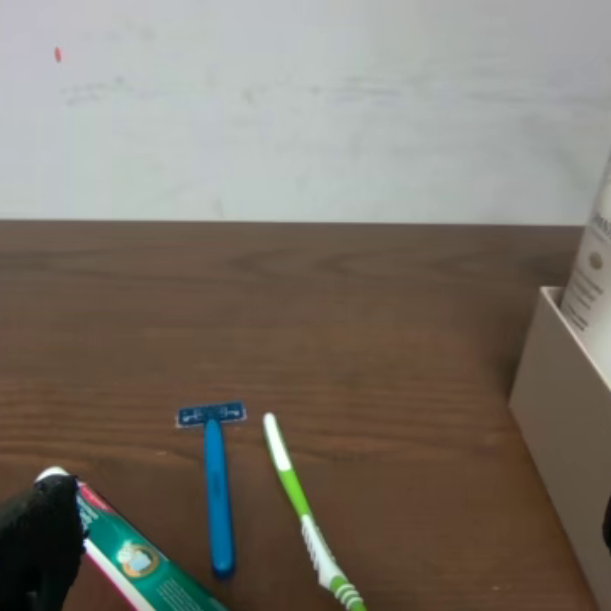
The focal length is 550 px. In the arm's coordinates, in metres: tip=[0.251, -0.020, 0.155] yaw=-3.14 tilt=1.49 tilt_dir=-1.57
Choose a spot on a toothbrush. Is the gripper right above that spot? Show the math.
Toothbrush: pixel (331, 576)
Where the gripper would land: below the picture
Gap right in the picture ≈ 0.010 m
Gap up in the picture ≈ 0.087 m
Picture right, in the arm's axes = (cos(yaw), sin(yaw)) = (cos(-3.14), sin(-3.14)) = (-1.000, -0.002)
Picture up, in the arm's axes = (-sin(yaw), cos(yaw)) = (0.002, -1.000)
Move = gap right · picture right + gap up · picture up = 0.010 · (-1.000, -0.002) + 0.087 · (0.002, -1.000) = (-0.010, -0.087) m
New position = tip + move = (0.251, -0.020) + (-0.010, -0.087) = (0.241, -0.107) m
Length of the move = √((-0.010)² + (-0.087)²) = 0.088 m
Lined up (within 0.02 m)? 0.088 ≥ 0.02, so no
